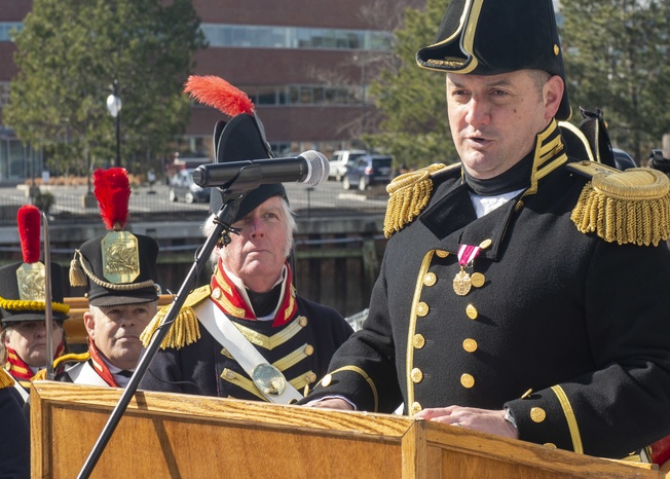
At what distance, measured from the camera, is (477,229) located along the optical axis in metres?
2.93

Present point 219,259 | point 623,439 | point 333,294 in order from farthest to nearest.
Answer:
1. point 333,294
2. point 219,259
3. point 623,439

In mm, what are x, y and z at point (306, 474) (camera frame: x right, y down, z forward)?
(-52, 428, 2299)

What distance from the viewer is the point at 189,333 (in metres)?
4.33

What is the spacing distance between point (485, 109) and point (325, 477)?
989 millimetres

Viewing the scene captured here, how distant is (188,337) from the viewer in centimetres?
432

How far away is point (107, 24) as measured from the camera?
38940mm

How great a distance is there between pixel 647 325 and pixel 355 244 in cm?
2434

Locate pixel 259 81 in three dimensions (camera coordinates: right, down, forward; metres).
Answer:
(-3.50, -7.30, 58.57)

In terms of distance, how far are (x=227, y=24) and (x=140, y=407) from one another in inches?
2207

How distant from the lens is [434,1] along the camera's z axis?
124 ft

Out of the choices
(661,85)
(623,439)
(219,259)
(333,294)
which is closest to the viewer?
(623,439)

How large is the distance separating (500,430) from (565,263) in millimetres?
436

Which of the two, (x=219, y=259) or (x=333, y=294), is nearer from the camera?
(x=219, y=259)

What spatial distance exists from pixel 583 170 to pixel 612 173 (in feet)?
0.23

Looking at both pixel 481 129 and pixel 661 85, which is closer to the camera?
pixel 481 129

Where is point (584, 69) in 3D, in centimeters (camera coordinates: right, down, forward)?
(685, -467, 3483)

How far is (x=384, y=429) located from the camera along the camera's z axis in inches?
85.2

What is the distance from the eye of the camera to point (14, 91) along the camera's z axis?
39831 mm

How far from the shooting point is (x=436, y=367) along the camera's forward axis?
2.84 m

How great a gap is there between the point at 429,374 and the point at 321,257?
76.3ft

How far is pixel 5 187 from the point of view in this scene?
53.7 meters
